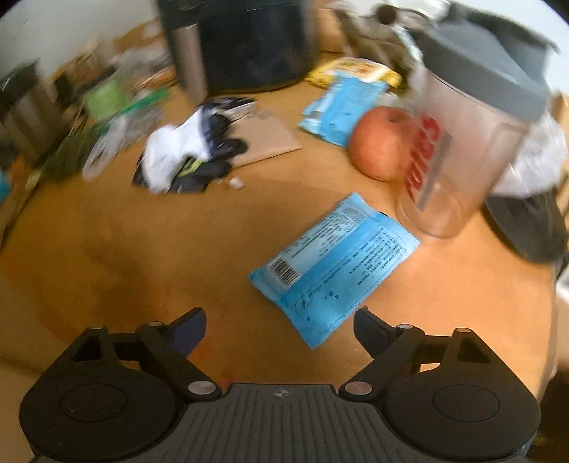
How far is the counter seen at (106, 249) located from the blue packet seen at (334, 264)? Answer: Measured in 3D, the distance from the counter seen at (106, 249) to the blue packet seen at (334, 264) is 9.3 inches.
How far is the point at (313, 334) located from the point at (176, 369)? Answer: Measured in 3D, the distance from the point at (313, 334) to the point at (176, 369) is 4.9 inches.
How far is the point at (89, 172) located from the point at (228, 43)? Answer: Measured in 3D, the distance from the point at (89, 172) to the point at (228, 43) is 10.9 inches.
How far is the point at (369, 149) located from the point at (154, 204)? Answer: Measured in 3D, the distance from the point at (369, 149) to the point at (154, 204) is 9.0 inches.
